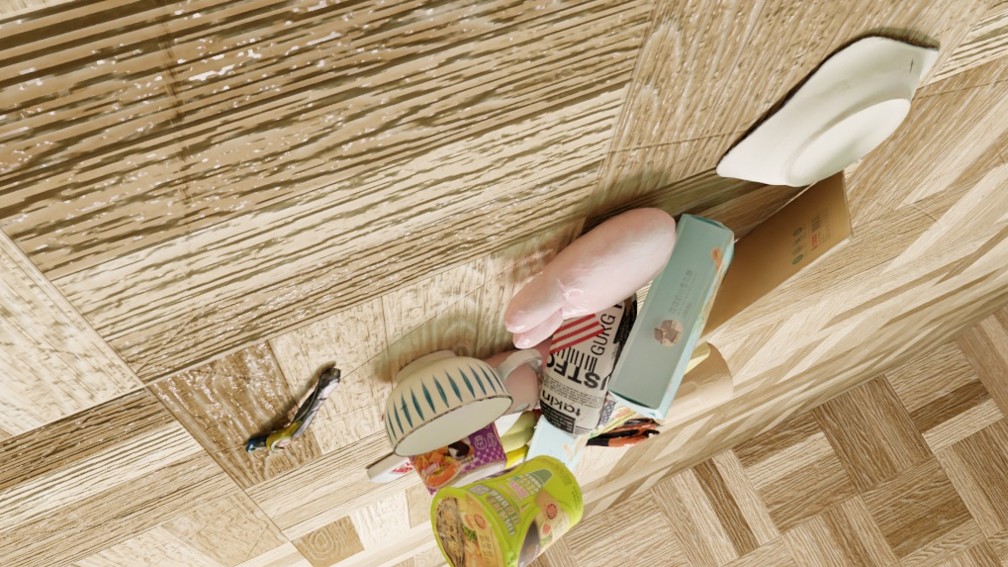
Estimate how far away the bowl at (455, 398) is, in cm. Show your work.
Opposite edges: (385, 429), (498, 373)
True size ≈ 11.4 cm
Size in pixels = √((498 − 385)² + (429 − 373)²) = 126 px
Focal length ≈ 910 px
Depth = focal length × true size ÷ size in pixels = 910 × 11.4 ÷ 126 = 82.3 cm
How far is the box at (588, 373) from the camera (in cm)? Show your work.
Opposite edges: (623, 300), (590, 434)
True size ≈ 13.0 cm
Size in pixels = √((623 − 590)² + (434 − 300)²) = 138 px
Depth = focal length × true size ÷ size in pixels = 910 × 13.0 ÷ 138 = 85.7 cm
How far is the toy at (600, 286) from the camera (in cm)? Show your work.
Opposite edges: (506, 330), (675, 220)
True size ≈ 16.2 cm
Size in pixels = √((675 − 506)² + (330 − 220)²) = 202 px
Depth = focal length × true size ÷ size in pixels = 910 × 16.2 ÷ 202 = 73.0 cm
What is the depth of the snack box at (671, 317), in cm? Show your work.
Opposite edges: (716, 221), (633, 410)
True size ≈ 18.3 cm
Size in pixels = √((716 − 633)² + (410 − 221)²) = 206 px
Depth = focal length × true size ÷ size in pixels = 910 × 18.3 ÷ 206 = 80.8 cm
